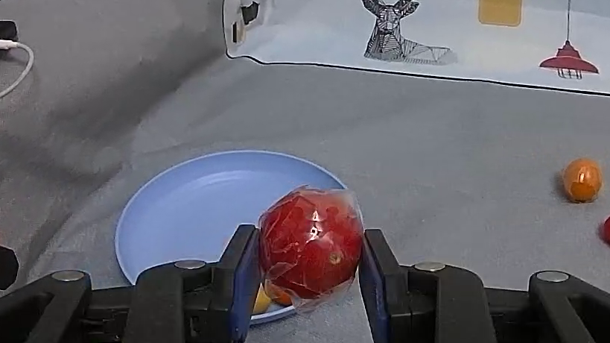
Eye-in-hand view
### If the gripper picked up the bare orange tangerine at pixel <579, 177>, would it bring it closer to the camera or farther from the camera to place it at the red round fruit at pixel <310, 235>?
closer

### Pretend the robot grabs the bare orange tangerine and brings it to the red round fruit at pixel <310, 235>. Does the gripper carry it left or right in the frame?
left

### Does the red round fruit at pixel <310, 235> have a width larger than 0.014 metres? Write 1 for yes and 0 for no.
1

